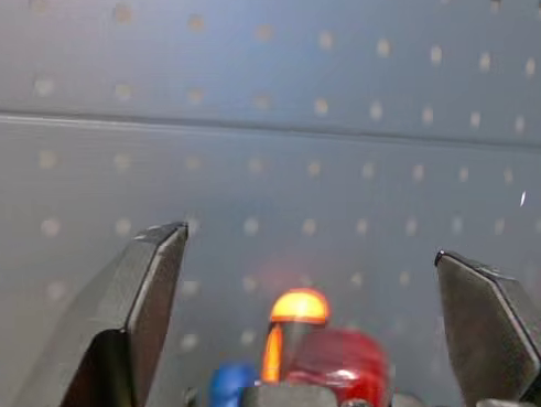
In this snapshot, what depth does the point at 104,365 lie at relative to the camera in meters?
0.078

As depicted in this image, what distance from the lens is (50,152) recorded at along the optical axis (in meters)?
0.164

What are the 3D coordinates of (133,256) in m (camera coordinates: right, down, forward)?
(-0.030, 0.012, 0.096)

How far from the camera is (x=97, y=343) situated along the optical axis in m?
0.076

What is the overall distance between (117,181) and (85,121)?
25 millimetres

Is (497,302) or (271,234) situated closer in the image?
(497,302)

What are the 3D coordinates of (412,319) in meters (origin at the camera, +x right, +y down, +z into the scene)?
(0.067, 0.055, 0.200)

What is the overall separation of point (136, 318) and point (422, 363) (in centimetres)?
16.9

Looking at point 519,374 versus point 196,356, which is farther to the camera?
point 196,356

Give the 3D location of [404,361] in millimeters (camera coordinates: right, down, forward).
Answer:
(65, 76, 203)

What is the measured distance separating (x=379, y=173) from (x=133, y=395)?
0.452 feet

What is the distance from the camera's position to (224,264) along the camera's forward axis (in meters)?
0.179

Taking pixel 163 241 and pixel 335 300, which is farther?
pixel 335 300

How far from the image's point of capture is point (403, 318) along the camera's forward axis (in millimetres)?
199

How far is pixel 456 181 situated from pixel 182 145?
0.402 ft

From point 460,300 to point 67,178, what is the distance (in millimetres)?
140

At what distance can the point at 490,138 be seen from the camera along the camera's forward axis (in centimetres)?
20.0

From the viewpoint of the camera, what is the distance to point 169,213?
17.3cm

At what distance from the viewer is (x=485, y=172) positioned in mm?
200

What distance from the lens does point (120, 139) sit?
0.555 feet
